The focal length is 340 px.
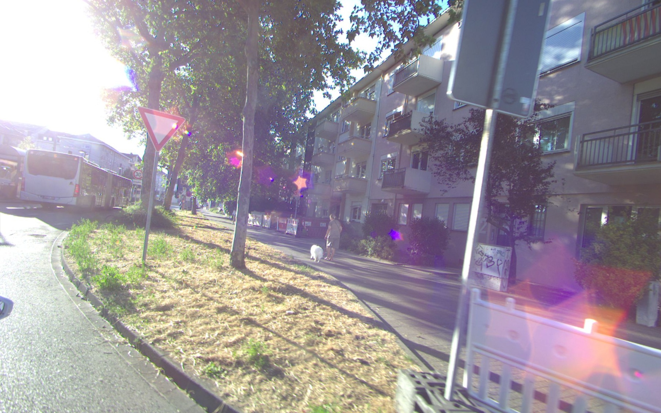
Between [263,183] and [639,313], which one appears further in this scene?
[263,183]

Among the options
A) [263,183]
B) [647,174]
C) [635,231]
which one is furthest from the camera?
[263,183]

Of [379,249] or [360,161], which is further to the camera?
[360,161]

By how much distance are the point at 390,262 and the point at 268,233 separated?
12511 mm

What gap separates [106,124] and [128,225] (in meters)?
12.3

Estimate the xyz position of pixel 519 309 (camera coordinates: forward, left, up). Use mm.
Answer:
(6915, -3818, -1831)

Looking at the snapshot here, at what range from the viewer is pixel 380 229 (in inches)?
679

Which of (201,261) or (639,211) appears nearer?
(201,261)

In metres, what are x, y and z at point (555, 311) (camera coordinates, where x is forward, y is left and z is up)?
(7.03, -4.62, -1.91)

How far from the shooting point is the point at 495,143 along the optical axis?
2.17m

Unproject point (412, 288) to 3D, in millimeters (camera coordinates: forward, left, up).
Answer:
(7978, -1890, -1645)

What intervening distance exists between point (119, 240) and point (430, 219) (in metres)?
13.3

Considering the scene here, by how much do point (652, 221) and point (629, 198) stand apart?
88.7 inches

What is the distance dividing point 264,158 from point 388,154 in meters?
18.4

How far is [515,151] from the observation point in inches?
308

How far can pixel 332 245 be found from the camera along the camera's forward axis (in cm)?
1131

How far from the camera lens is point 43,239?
9.16 meters

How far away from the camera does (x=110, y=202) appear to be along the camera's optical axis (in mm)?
26322

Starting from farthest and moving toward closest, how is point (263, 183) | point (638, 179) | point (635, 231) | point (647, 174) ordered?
point (263, 183) > point (638, 179) > point (647, 174) > point (635, 231)

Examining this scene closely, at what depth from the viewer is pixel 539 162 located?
982 cm

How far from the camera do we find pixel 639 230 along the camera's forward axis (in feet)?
24.0

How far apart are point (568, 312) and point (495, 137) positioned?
6.81m

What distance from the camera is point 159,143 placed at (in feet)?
20.9
